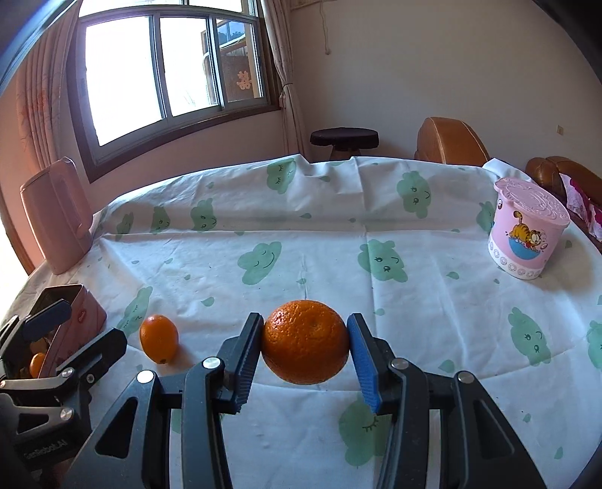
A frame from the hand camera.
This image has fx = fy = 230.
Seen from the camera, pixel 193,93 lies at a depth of 118.5cm.
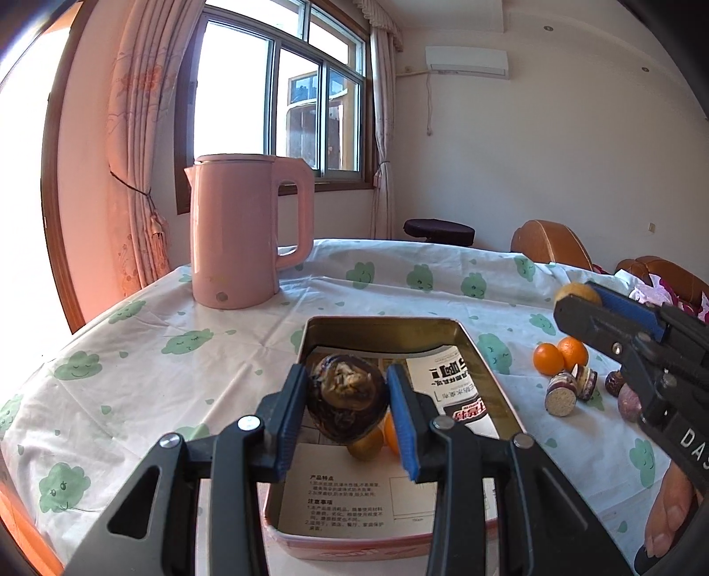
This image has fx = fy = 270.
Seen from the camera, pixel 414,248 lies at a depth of 45.2cm.
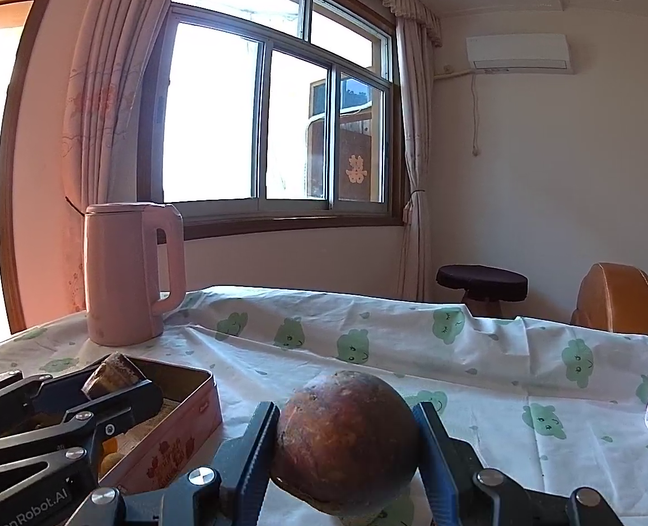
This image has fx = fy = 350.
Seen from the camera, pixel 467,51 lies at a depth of 220.2cm.
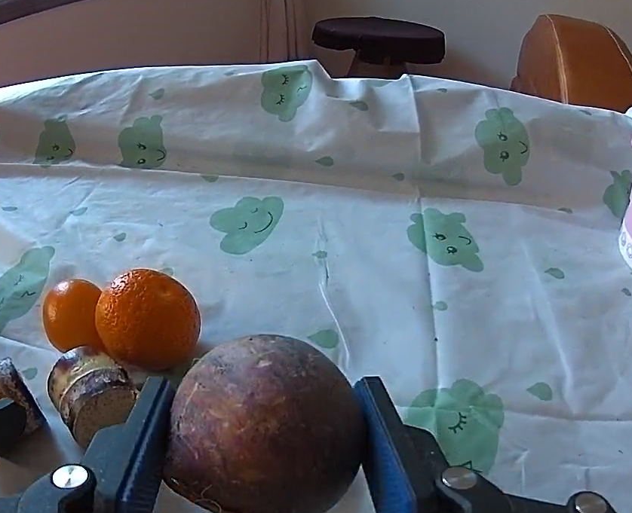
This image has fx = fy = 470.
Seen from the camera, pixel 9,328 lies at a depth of 20.4cm.
